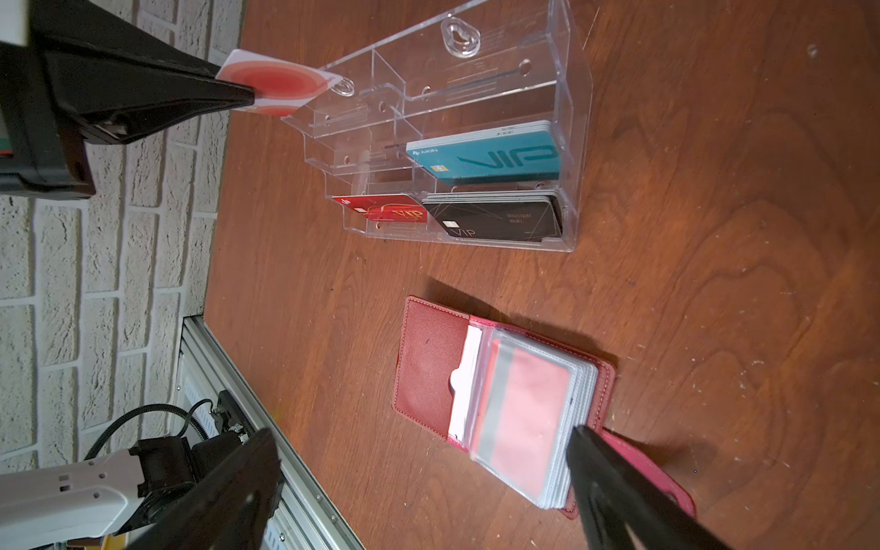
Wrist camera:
Subtracting the camera distance of the teal VIP card seen at x=511, y=153 from that of the red VIP card seen at x=380, y=207, is the result positive or negative?
a) negative b) positive
Answer:
b
Suppose a laser rangefinder on the camera measures both. Which reflection returns later, the red VIP card seen at x=380, y=207 or the teal VIP card seen at x=511, y=153?
a) the teal VIP card b) the red VIP card
Answer:
b
